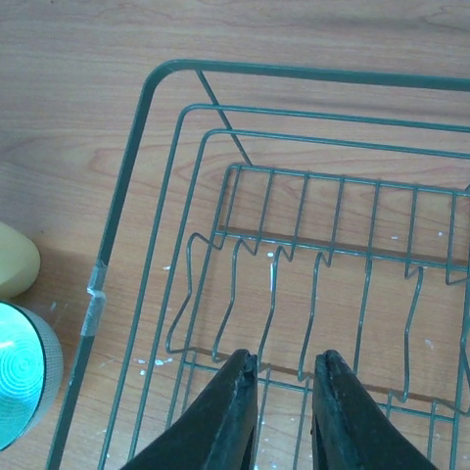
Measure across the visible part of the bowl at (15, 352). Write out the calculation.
Physical span: about 10.1 cm
Edge pixels: (15, 305), (15, 441)
Span in pixels = 441 - 305 = 136 px
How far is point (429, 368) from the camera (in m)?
0.29
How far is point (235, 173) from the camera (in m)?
0.34
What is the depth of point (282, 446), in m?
0.29
